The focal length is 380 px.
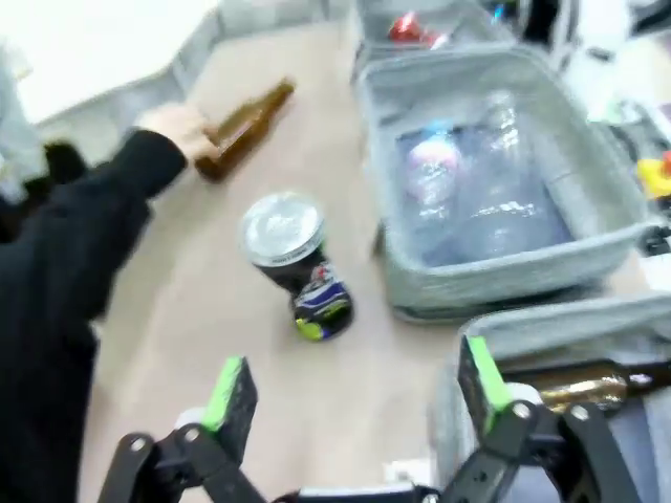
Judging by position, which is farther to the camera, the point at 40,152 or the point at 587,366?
the point at 40,152

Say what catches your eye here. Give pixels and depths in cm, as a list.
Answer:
- upright black can (296, 261): 23.1 cm

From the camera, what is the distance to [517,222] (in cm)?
29.6

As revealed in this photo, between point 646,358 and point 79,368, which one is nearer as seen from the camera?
point 646,358

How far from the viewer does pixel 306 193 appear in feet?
1.43

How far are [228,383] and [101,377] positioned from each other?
0.31 meters

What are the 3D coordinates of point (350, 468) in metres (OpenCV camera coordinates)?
(0.012, 0.163, 0.262)

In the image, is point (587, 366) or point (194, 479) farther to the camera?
point (587, 366)

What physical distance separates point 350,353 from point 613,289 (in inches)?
10.51

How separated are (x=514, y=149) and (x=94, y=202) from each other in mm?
423

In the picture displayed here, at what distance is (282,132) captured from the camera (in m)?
0.51

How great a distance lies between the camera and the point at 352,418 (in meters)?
0.29

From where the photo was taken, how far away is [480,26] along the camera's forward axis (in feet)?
1.76

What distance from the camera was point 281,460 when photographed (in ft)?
0.89

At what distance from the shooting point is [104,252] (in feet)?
1.06

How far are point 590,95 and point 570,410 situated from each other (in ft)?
2.56

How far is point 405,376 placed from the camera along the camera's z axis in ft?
0.98

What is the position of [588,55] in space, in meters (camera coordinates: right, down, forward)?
(0.495, -0.396, 0.550)
